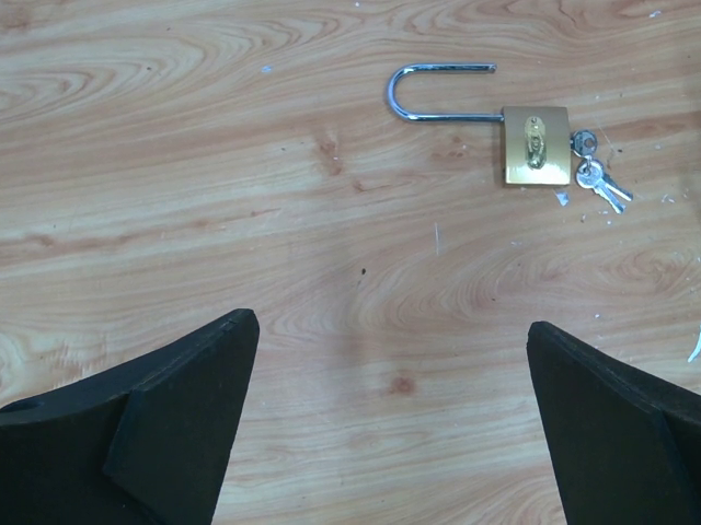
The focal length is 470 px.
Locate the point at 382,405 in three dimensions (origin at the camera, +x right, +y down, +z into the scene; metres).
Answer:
(0.022, 0.097, 0.319)

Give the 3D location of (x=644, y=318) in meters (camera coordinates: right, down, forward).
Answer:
(0.204, 0.039, 0.309)

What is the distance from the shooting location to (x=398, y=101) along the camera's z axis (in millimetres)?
341

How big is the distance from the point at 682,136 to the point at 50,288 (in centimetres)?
46.4

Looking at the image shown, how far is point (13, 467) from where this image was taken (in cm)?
5.9

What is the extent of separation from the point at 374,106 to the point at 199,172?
0.437ft

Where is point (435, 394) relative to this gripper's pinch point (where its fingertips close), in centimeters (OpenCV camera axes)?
(4.5, 7.0, 16.8)

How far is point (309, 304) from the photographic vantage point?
0.331 meters

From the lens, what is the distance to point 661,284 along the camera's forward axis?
1.019 ft

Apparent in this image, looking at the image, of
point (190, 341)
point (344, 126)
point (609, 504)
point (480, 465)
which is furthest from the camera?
point (344, 126)

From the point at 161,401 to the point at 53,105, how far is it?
354mm

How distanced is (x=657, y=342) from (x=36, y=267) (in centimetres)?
43.7

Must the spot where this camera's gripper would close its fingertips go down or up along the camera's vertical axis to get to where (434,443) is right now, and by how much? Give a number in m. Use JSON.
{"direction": "down", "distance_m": 0.102}

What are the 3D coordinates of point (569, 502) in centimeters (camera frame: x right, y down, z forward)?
(5.2, 5.7, 10.6)

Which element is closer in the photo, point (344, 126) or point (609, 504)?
point (609, 504)

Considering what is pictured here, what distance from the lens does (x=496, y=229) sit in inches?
12.80

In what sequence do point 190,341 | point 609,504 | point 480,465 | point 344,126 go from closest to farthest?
point 609,504 < point 190,341 < point 480,465 < point 344,126

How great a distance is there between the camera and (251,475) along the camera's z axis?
0.321 m

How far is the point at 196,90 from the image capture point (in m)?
0.355

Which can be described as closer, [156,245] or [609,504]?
[609,504]

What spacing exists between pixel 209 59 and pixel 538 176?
0.252 meters

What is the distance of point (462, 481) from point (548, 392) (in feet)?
0.718

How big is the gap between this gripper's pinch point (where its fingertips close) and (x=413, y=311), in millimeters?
179

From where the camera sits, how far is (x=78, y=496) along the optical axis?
0.231 feet

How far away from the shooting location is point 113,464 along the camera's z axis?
0.078 meters

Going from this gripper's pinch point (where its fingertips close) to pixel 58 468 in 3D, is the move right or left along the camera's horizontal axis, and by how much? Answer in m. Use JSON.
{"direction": "left", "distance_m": 0.052}

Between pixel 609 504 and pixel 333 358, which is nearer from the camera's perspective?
pixel 609 504
